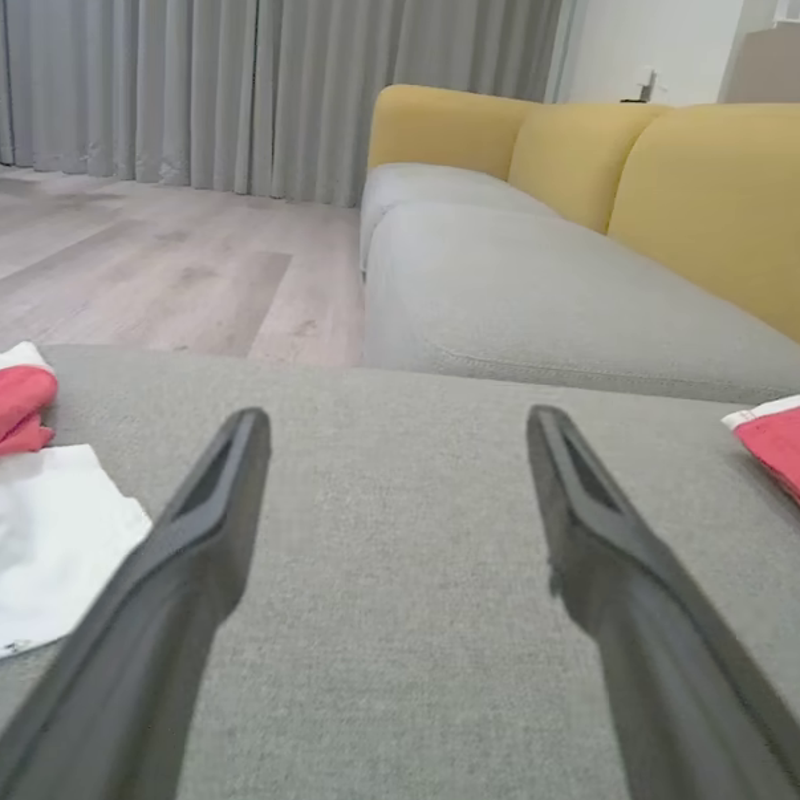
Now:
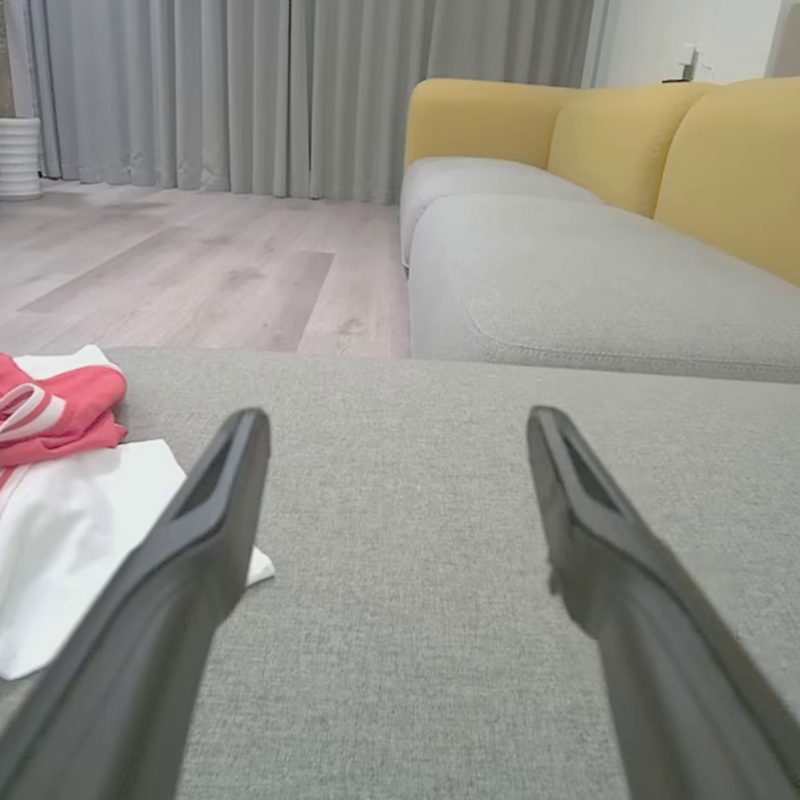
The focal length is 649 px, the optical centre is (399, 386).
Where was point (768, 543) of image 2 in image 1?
[683, 560]
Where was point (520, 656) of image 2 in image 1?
[434, 669]
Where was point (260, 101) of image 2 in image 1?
[224, 97]
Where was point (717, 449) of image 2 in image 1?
[643, 466]
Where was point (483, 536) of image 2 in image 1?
[408, 549]
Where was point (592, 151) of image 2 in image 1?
[551, 166]
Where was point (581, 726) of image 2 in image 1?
[488, 740]
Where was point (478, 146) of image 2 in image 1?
[440, 154]
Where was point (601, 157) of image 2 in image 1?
[559, 171]
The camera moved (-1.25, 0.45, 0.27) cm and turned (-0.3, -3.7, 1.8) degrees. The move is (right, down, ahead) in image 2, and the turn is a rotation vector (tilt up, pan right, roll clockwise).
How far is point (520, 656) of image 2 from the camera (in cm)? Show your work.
Match in image 1: (434, 669)
Lens distortion: small
Corrected for the turn = (434, 669) rotated by (0.3, 3.7, -1.8) degrees = (485, 665)
Parallax in x = 485 - 520 = -35 px
Pixels from centre = 485 - 399 = 86 px
Depth = (focal length * move right - pixels from centre * move ahead) / parallax = (649 * (-1.25) - 86 * 0.27) / (-35) = (-811.25 - 23.22) / (-35) = -834.47 / (-35) = 23.8 cm
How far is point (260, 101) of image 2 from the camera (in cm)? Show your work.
Match in image 1: (224, 97)
Lens distortion: small
Corrected for the turn = (224, 97) rotated by (0.3, 3.7, -1.8) degrees = (259, 102)
Parallax in x = 259 - 260 = -1 px, too small to triangulate
Depth ≈ 353.7 cm
